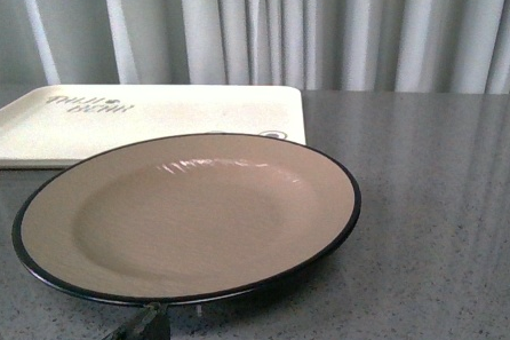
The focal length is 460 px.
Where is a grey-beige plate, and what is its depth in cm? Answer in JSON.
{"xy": [184, 215], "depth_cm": 34.4}
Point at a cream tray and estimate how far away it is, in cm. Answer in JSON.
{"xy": [116, 119], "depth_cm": 58.3}
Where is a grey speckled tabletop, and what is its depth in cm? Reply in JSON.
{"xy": [457, 279], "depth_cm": 31.4}
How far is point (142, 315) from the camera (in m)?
0.091
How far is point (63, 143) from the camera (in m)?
0.513
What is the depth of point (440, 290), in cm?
30.4
